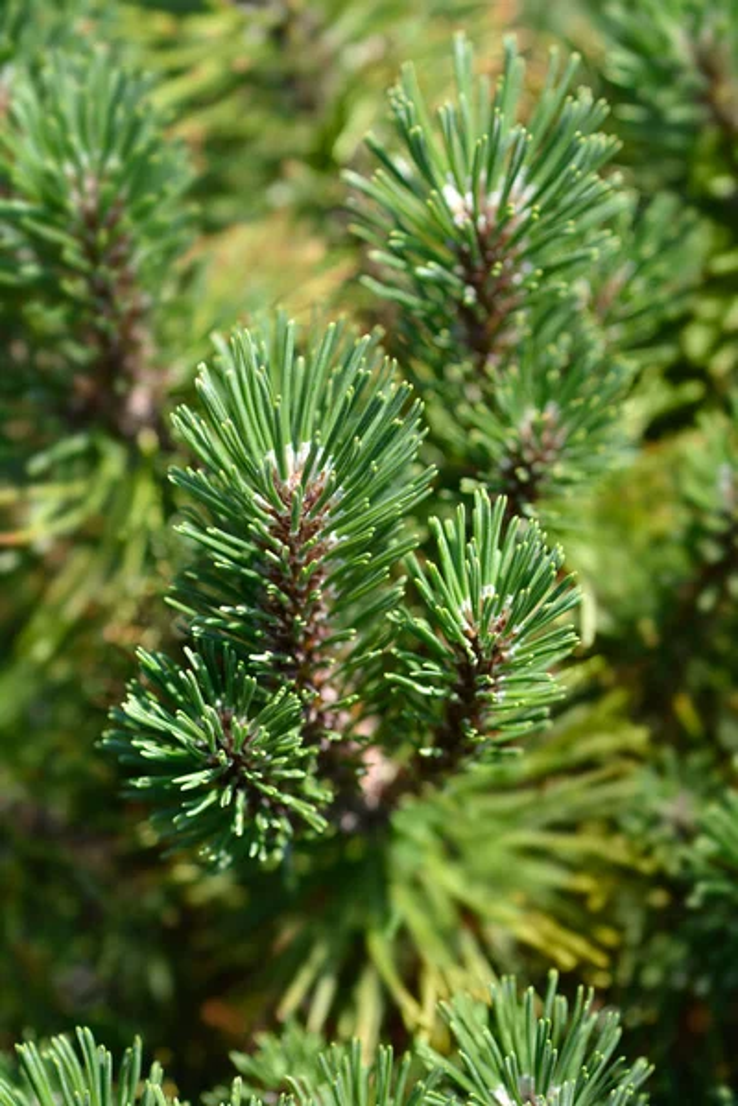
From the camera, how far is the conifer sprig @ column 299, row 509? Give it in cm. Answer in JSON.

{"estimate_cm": 41.0}

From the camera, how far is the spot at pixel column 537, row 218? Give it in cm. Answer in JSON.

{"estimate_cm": 44.2}

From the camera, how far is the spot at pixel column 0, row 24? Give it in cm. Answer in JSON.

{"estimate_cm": 54.8}

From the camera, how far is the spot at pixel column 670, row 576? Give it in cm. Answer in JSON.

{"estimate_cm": 53.9}

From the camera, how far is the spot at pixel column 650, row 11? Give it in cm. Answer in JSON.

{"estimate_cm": 54.2}

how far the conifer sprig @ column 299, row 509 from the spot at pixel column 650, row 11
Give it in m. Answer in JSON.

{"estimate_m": 0.225}

